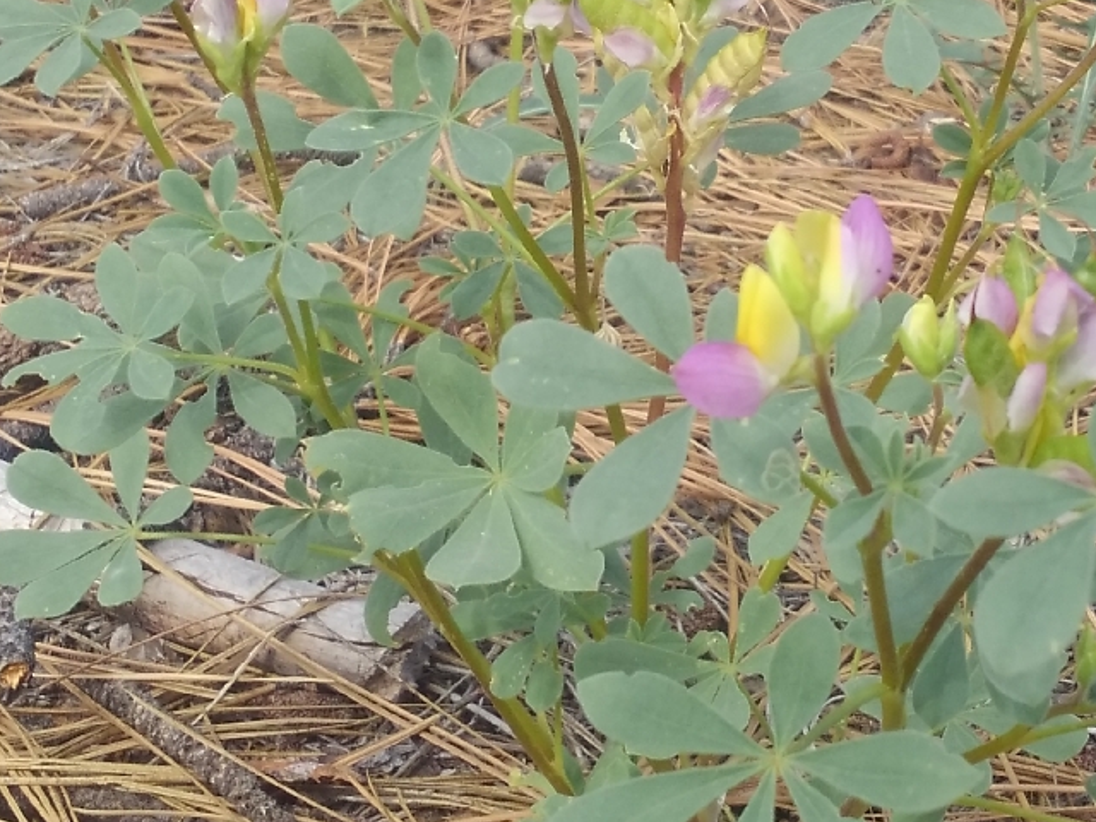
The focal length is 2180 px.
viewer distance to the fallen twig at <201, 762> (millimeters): 459
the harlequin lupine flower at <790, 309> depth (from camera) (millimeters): 308
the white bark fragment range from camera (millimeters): 502
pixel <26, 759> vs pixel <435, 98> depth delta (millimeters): 80
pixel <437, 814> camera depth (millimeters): 456
